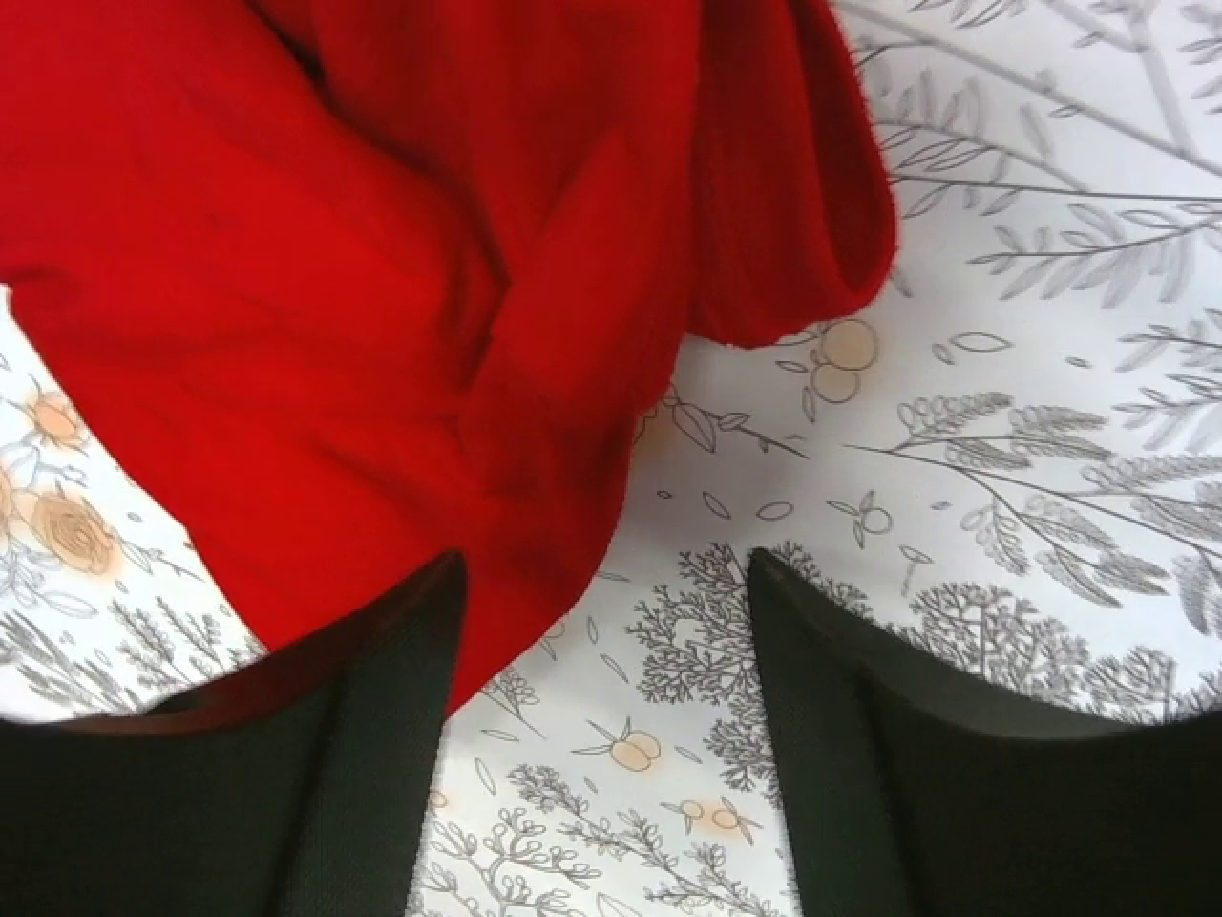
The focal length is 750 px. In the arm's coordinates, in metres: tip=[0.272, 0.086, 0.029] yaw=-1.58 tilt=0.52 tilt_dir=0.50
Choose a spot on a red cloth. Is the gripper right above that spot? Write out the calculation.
Red cloth: at (367, 306)
Spot straight below the gripper: (608, 557)
Gap right in the image ≈ -0.037 m
Gap up in the image ≈ 0.051 m
Image right, in the arm's axes = (cos(yaw), sin(yaw)) = (cos(-1.58), sin(-1.58)) = (-0.009, -1.000)
Image up, in the arm's axes = (-sin(yaw), cos(yaw)) = (1.000, -0.009)
Move = gap right × image right + gap up × image up = -0.037 × (-0.009, -1.000) + 0.051 × (1.000, -0.009) = (0.051, 0.037) m
Target = tip + move = (0.272, 0.086) + (0.051, 0.037) = (0.323, 0.123) m
Distance to move = √(0.051² + 0.037²) = 0.063 m
Lined up (within 0.02 m)? 0.063 ≥ 0.02, so no
